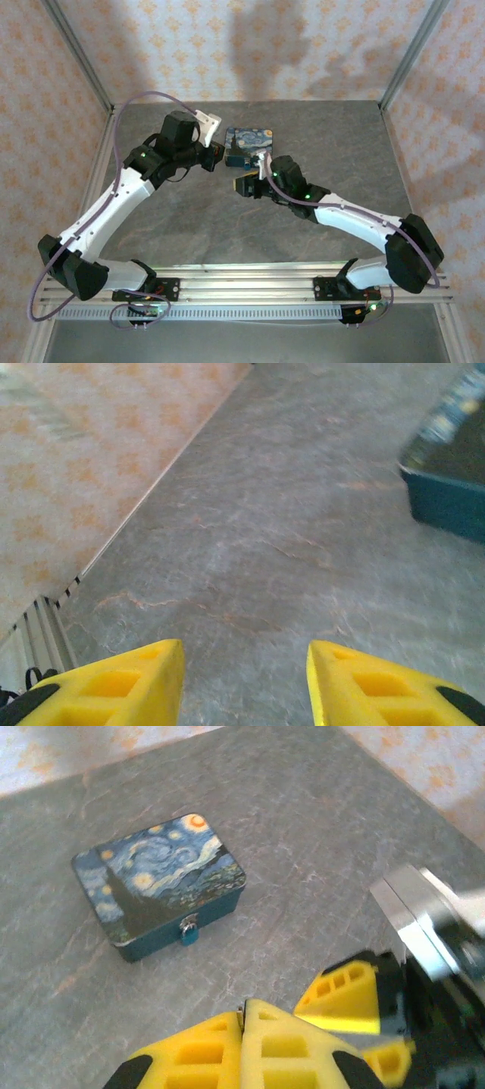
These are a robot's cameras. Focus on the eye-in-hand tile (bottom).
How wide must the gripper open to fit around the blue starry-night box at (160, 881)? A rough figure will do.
Probably around 0.17 m.
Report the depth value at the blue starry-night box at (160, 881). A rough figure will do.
It's roughly 0.35 m from the lens.
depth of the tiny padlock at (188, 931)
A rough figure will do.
Around 0.37 m.
